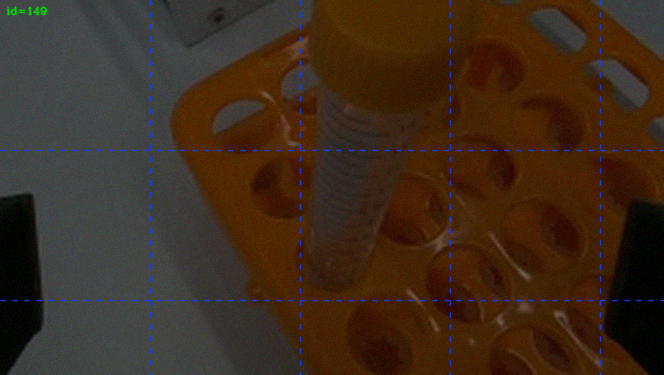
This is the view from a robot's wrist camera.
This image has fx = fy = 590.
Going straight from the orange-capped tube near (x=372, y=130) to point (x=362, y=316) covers 6.8 cm.
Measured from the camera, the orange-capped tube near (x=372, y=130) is 8.6 cm away.
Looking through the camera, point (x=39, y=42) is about 23.7 cm away.
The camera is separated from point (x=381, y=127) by 8.5 cm.
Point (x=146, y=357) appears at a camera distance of 18.3 cm.
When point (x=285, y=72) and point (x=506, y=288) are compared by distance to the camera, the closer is point (x=506, y=288).
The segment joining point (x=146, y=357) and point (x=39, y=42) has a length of 14.3 cm.
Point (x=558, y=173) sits 15.7 cm from the camera.
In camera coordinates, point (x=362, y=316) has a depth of 14.2 cm.
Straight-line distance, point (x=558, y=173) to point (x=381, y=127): 8.7 cm.
